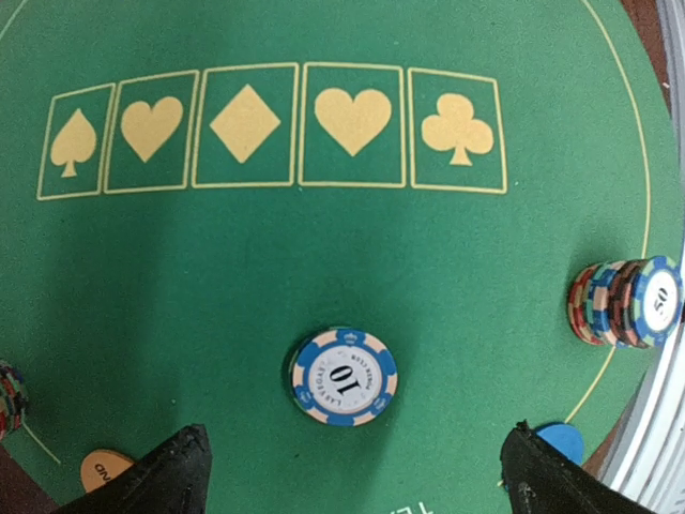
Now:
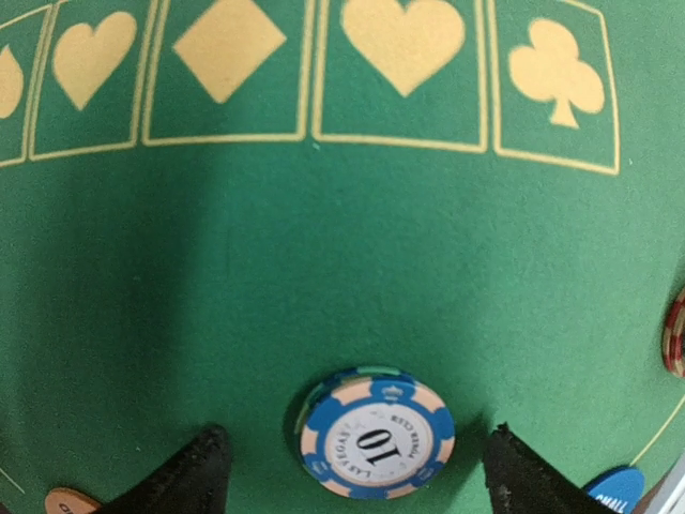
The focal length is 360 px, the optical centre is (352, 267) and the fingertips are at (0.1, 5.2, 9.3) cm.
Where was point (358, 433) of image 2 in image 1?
[330, 368]
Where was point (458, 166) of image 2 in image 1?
[387, 197]
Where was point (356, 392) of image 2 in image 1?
[327, 337]
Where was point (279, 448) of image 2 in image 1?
[278, 388]
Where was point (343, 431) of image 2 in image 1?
[320, 366]
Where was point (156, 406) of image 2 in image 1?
[192, 364]
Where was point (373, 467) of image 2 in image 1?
[342, 397]
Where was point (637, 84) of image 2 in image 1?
[522, 128]
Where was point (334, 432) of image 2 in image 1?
[314, 367]
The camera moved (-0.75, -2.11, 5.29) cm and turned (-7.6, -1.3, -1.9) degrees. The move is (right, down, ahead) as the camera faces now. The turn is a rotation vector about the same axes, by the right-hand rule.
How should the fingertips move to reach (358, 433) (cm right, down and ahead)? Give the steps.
Same point in image 1: (330, 368)
Lens distortion: small
Corrected for the turn = (330, 368) rotated by (7.6, 1.3, 1.9) degrees = (336, 317)
Disparity in y = 317 - 433 = -116 px
Pixels from centre = 317 - 267 = 50 px
Depth = (focal length × move down - pixels from centre × move ahead) / disparity = (360 × (-2.11) - 50 × 5.29) / (-116) = (-759.6 - 264.5) / (-116) = -1024.1 / (-116) = 8.8 cm
Right of the camera ≈ 0.1 cm
Down from the camera ≈ 4.3 cm
Offset = (right, down, depth) - fingertips = (0.1, 4.3, 8.8) - (0.1, 5.2, 9.3) = (0.0, -0.9, -0.5) cm
Would closing now pinch that exact spot? maybe
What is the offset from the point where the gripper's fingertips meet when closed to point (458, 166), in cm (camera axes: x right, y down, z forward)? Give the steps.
Same point in image 1: (387, 197)
Lens distortion: small
Corrected for the turn = (387, 197) rotated by (7.6, 1.3, 1.9) degrees = (400, 147)
Disparity in x = 400 - 458 = -58 px
Pixels from centre = 400 - 352 = 48 px
Depth = (focal length × move right - pixels from centre × move ahead) / disparity = (360 × (-0.75) - 48 × 5.29) / (-58) = (-270 - 253.92) / (-58) = -523.92 / (-58) = 9.0 cm
Right of the camera ≈ 2.8 cm
Down from the camera ≈ -2.7 cm
Offset = (right, down, depth) - fingertips = (2.8, -2.7, 9.0) - (0.1, 5.2, 9.3) = (2.7, -7.9, -0.3) cm
Would closing now pinch that exact spot? no
